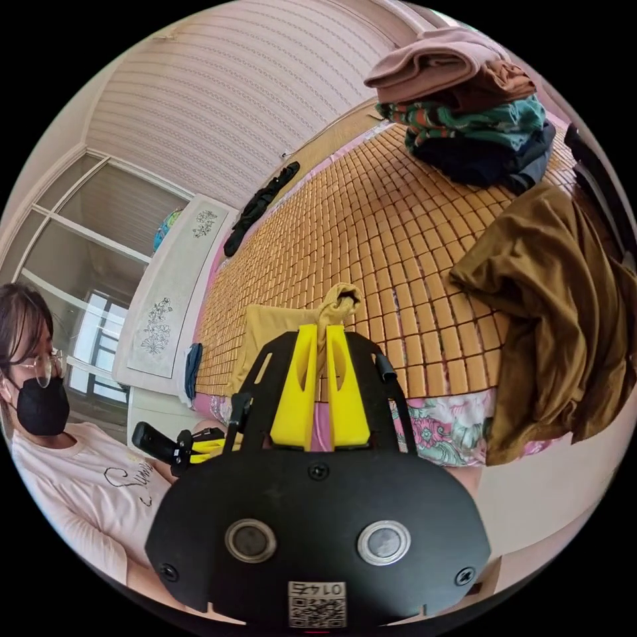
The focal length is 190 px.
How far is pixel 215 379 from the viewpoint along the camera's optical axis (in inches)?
27.97

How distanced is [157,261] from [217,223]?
0.799 meters

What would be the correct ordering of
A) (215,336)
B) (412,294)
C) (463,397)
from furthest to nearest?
(215,336), (412,294), (463,397)

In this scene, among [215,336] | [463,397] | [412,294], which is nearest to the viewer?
[463,397]

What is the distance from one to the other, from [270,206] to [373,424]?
130.3cm

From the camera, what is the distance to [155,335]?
109.0cm

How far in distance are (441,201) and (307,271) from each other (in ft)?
1.192

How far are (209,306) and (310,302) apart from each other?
1.090 meters

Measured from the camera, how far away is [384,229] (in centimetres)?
35.1

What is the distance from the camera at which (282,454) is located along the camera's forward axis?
0.048 m

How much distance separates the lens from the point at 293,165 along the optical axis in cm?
97.0

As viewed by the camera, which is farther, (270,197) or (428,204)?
(270,197)

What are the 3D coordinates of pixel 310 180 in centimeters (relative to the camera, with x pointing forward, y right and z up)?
(73.7, -4.7, 69.6)

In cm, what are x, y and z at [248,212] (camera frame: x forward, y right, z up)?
(115.4, -51.9, 82.4)

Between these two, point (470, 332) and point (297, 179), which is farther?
point (297, 179)

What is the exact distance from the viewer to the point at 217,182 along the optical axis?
1527 mm

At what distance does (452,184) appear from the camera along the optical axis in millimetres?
261

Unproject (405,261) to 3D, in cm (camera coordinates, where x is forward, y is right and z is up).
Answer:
(29.8, 15.1, 11.4)

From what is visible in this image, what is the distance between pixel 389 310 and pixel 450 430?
0.202 meters

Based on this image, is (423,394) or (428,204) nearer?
(423,394)

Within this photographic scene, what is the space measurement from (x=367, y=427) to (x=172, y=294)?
174.1cm

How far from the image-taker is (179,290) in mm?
1300

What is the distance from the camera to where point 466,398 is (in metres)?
0.181
